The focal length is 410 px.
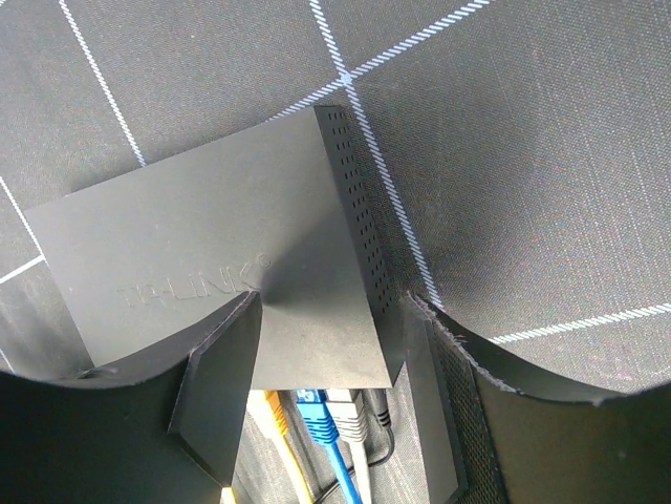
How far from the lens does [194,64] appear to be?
162 millimetres

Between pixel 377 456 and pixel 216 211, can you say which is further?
pixel 377 456

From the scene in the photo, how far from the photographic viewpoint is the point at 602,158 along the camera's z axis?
122 millimetres

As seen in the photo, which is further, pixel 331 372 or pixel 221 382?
pixel 331 372

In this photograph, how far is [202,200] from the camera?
149 mm

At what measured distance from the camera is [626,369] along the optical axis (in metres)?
0.138

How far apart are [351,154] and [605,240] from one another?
0.087 meters

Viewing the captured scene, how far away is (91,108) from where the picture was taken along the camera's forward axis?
188mm

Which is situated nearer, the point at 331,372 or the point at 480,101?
the point at 480,101

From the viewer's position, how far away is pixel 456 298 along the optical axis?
15.3 centimetres

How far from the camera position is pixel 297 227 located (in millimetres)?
137

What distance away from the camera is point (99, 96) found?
0.605ft

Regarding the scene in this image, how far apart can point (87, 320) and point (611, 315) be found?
0.735 ft

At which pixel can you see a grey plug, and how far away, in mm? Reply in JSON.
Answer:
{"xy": [346, 413], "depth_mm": 174}

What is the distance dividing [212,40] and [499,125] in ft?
0.362

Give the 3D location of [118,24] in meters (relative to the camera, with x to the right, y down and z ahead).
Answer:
(-0.091, -0.094, 0.169)

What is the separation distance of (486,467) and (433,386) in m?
0.036

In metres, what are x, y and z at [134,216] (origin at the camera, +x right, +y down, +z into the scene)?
(-0.082, -0.014, 0.165)
